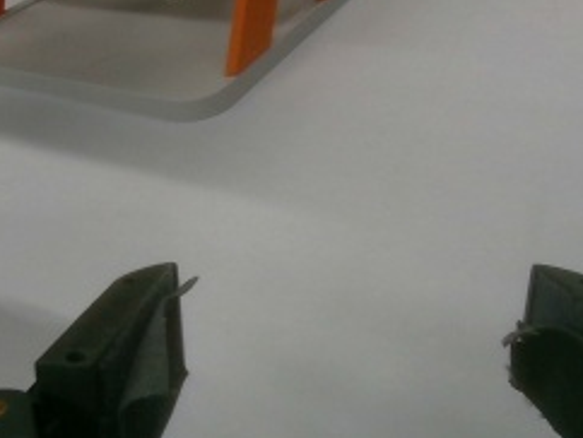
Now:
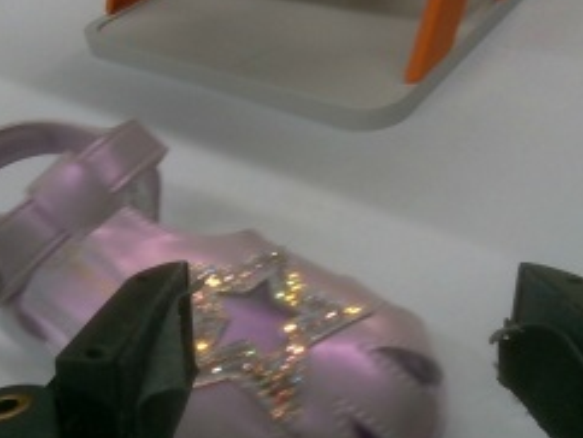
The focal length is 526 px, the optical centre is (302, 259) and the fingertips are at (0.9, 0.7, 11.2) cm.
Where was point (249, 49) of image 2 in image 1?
[92, 57]
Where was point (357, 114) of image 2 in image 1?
[181, 106]
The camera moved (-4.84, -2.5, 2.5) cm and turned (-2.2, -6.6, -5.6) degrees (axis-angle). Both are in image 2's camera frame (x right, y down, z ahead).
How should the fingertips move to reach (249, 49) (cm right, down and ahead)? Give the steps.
Match in image 1: (92, 57)
Lens distortion: small
Without the rotation = (92, 57) rotated by (2.2, 6.6, 5.6) degrees = (178, 25)
Disparity in x = 178 - 249 = -71 px
Pixels from centre = 178 - 302 = -124 px
Depth = (focal length · move right - pixels from centre · move ahead) / disparity = (526 · (-4.84) - (-124) · 2.5) / (-71) = (-2545.84 - (-310)) / (-71) = -2235.84 / (-71) = 31.5 cm
Right of the camera = (x - centre x) · depth / focal length = (249 - 302) · 31.5 / 526 = -3.2 cm
Down from the camera = (y - centre y) · depth / focal length = (49 - 259) · 31.5 / 526 = -12.6 cm
From the fingertips = (right, down, depth) - fingertips = (-3.2, -12.6, 31.5) - (0.9, 0.7, 11.2) = (-4.1, -13.3, 20.3) cm
Between the fingers? no
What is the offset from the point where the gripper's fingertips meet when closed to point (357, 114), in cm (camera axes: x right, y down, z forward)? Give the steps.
Match in image 1: (181, 106)
Lens distortion: small
Without the rotation = (181, 106) rotated by (2.2, 6.6, 5.6) degrees = (259, 79)
Disparity in x = 259 - 357 = -98 px
Pixels from centre = 259 - 302 = -43 px
Depth = (focal length · move right - pixels from centre · move ahead) / disparity = (526 · (-4.84) - (-43) · 2.5) / (-98) = (-2545.84 - (-107.5)) / (-98) = -2438.34 / (-98) = 24.9 cm
Right of the camera = (x - centre x) · depth / focal length = (357 - 302) · 24.9 / 526 = 2.6 cm
Down from the camera = (y - centre y) · depth / focal length = (114 - 259) · 24.9 / 526 = -6.9 cm
From the fingertips = (right, down, depth) - fingertips = (2.6, -6.9, 24.9) - (0.9, 0.7, 11.2) = (1.7, -7.6, 13.7) cm
Between the fingers? no
